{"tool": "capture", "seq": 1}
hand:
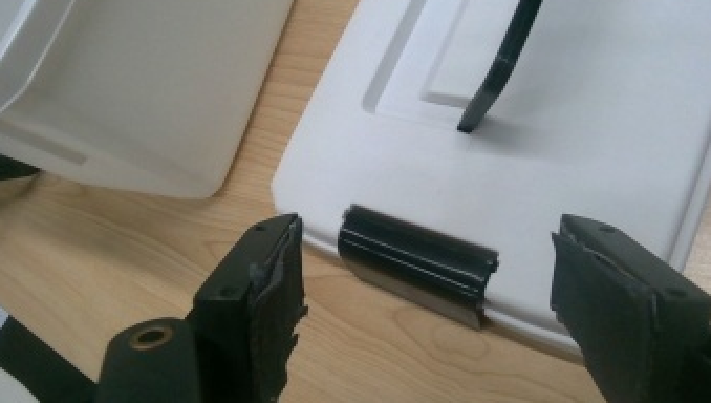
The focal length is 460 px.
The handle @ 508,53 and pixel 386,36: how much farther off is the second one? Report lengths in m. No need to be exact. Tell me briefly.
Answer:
About 0.08 metres.
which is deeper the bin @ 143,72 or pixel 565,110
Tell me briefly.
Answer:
The bin @ 143,72 is more distant.
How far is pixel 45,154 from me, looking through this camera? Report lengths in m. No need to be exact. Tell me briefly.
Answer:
It's 0.23 metres away.
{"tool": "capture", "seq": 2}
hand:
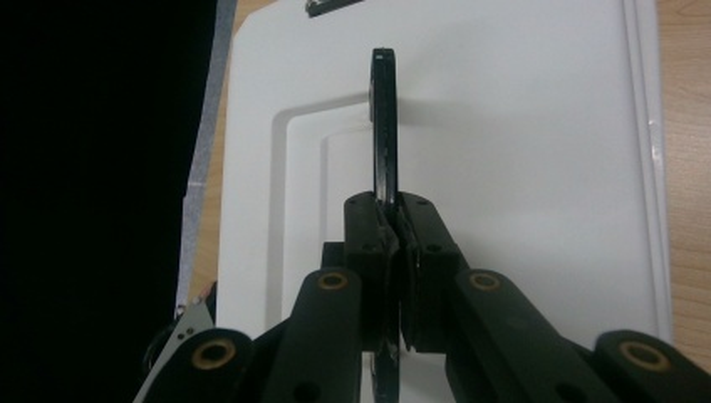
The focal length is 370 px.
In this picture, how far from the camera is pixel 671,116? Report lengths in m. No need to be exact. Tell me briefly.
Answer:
I'd say 0.23 metres.
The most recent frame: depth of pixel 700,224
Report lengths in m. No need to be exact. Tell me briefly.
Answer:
It's about 0.22 metres away.
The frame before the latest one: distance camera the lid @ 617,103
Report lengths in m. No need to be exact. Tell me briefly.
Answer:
Roughly 0.17 metres from the viewpoint.
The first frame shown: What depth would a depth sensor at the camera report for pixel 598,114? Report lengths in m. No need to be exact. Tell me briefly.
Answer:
0.17 metres from the camera.
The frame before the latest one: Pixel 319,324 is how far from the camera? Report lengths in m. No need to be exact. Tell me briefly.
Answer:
Approximately 0.22 metres.
